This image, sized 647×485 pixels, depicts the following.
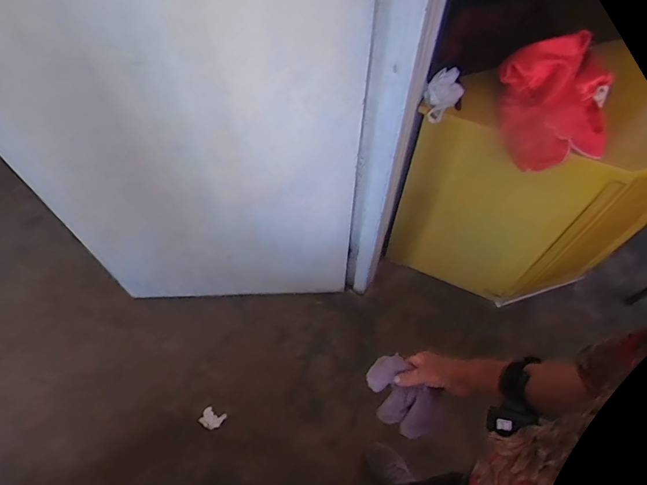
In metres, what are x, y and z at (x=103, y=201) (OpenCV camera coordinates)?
(-0.529, -0.100, 0.958)

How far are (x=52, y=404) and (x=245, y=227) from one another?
2.891ft

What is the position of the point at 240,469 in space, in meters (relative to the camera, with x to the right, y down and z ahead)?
(-0.248, 0.678, 1.187)

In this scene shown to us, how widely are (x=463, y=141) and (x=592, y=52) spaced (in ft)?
1.04

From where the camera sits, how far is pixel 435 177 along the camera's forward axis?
114.1 centimetres

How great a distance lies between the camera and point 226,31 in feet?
2.17

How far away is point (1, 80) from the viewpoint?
0.72 meters

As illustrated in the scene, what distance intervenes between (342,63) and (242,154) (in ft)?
1.00

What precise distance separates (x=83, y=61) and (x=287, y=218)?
1.985 ft

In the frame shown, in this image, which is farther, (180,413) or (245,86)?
(180,413)

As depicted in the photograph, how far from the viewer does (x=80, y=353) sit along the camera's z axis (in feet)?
4.61

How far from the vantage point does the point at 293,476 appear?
1.18 m

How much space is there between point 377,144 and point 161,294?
0.97 m

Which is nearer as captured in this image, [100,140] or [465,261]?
[100,140]

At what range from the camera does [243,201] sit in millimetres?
1062

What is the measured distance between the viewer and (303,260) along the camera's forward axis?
1.34 metres

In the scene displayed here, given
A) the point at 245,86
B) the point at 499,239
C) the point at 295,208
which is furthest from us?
the point at 499,239

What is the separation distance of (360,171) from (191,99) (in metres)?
0.42

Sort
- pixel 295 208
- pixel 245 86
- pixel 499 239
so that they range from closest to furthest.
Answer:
pixel 245 86 < pixel 295 208 < pixel 499 239

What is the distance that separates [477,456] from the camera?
3.922ft

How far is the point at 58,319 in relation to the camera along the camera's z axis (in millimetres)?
1465

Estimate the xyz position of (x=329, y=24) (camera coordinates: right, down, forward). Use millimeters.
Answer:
(10, -364, 661)

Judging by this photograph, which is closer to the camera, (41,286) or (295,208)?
(295,208)
